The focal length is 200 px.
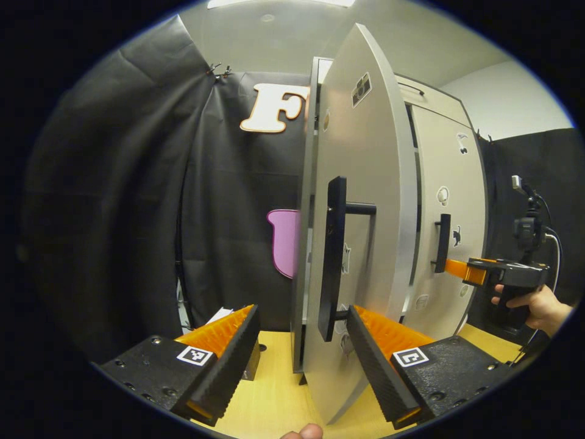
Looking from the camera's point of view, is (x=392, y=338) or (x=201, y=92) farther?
(x=201, y=92)

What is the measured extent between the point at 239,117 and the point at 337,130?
59.7cm

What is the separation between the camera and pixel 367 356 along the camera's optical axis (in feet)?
0.25

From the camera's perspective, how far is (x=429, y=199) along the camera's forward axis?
13.25 inches

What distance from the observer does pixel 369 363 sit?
0.07 metres

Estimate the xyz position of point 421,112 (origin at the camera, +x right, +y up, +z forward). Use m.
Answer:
(0.322, 0.315, 0.342)

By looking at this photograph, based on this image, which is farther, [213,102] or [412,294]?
[213,102]

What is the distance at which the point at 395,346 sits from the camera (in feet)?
0.23

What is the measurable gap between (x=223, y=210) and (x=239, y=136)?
0.32 meters

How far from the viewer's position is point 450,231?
33.6 centimetres

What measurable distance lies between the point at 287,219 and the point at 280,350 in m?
0.60

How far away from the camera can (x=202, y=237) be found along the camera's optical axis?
0.63m

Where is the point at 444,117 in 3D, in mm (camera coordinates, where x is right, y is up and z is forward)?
(414, 330, 343)

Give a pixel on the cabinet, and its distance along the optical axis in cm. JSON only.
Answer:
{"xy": [435, 100], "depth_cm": 34.4}

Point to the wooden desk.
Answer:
(283, 402)

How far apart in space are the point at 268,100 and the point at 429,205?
720mm

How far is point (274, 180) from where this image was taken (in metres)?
0.69

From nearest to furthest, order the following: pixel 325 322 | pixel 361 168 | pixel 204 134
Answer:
pixel 325 322, pixel 361 168, pixel 204 134

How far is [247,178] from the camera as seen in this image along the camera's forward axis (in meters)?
0.68
